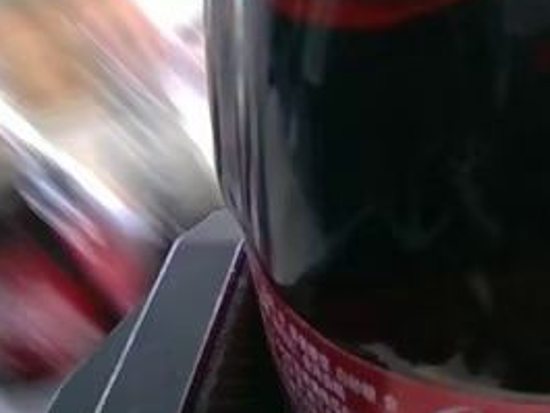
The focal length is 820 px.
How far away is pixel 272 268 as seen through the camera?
6.1 centimetres

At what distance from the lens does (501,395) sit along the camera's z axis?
53mm

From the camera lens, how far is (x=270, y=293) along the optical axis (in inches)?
2.45

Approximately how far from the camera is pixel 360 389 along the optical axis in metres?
0.06

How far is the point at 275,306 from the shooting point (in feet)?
0.20

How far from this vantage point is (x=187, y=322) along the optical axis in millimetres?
70

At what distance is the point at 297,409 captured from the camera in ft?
0.22
